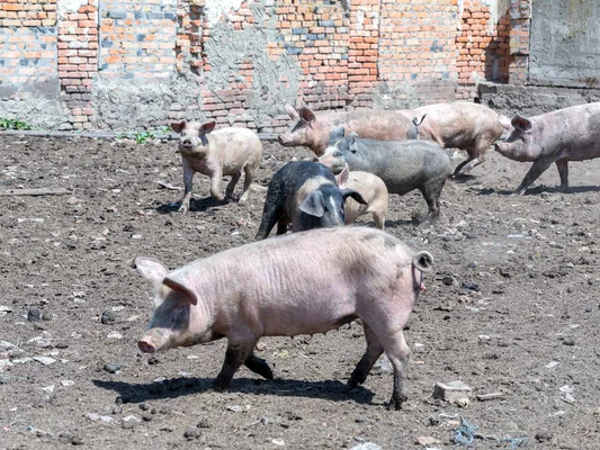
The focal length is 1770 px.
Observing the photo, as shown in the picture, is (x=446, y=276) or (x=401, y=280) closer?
(x=401, y=280)

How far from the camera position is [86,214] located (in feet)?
54.6

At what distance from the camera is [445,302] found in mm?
12989

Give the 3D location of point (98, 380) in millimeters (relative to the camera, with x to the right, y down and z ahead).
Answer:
(-1145, 886, 10074)

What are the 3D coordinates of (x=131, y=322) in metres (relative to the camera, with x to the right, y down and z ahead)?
(-1.13, 0.65, 11.83)

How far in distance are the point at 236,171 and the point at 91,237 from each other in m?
3.26

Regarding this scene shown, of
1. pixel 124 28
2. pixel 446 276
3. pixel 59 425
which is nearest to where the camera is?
pixel 59 425

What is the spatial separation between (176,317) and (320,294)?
0.79 metres

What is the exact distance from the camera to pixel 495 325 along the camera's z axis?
1212 centimetres

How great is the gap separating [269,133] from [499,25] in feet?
16.2

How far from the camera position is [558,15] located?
88.2 ft

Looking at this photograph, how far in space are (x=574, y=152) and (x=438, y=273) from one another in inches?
281

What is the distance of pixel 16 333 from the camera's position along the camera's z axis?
11.2 m

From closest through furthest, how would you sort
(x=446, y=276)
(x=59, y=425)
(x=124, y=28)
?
(x=59, y=425), (x=446, y=276), (x=124, y=28)

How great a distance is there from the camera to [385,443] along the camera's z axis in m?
8.75

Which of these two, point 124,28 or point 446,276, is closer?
point 446,276

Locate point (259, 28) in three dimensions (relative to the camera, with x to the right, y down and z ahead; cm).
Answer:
(-56, -271, 2452)

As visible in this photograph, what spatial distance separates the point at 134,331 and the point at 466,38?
16.9 m

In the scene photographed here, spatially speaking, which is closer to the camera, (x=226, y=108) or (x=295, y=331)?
(x=295, y=331)

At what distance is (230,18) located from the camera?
79.3 ft

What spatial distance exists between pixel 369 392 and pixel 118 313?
266 centimetres

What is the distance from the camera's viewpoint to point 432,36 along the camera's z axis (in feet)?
88.6

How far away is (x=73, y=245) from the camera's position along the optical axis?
48.7 feet
